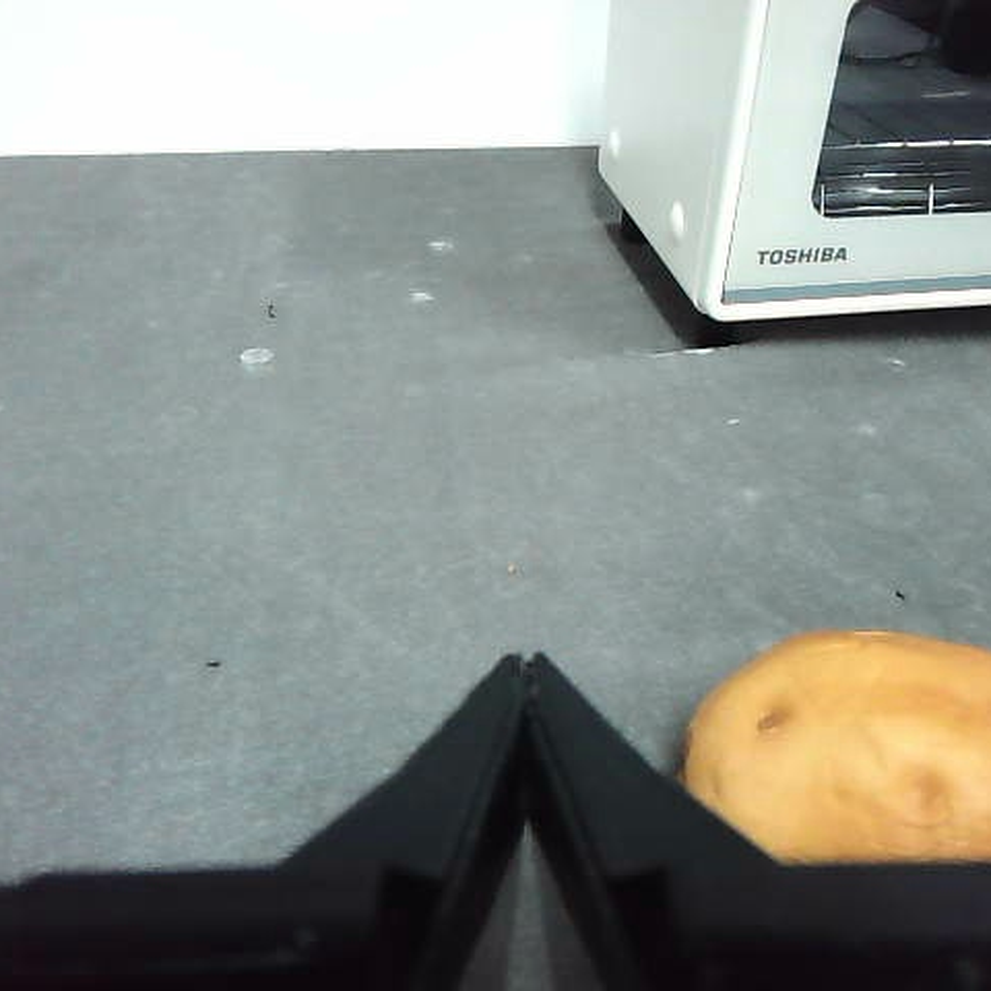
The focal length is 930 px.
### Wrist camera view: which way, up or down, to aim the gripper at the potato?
Down.

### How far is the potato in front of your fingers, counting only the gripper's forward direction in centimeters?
Approximately 6.2 centimetres.

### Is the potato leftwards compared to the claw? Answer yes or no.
No.

